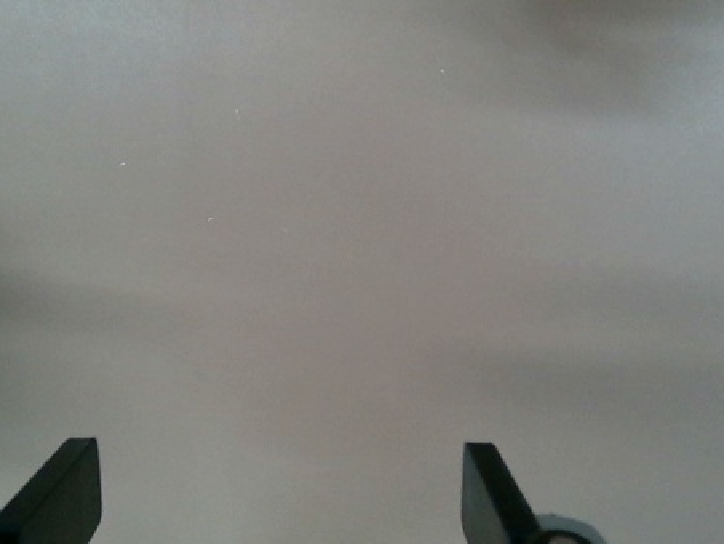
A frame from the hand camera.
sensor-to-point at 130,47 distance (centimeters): 49.8
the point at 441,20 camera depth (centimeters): 48.9
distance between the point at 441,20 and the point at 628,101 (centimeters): 16.5
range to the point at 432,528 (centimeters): 60.7
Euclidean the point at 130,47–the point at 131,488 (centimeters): 41.5
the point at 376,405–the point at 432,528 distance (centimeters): 13.7
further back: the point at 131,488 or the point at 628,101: point at 131,488
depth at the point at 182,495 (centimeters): 60.5
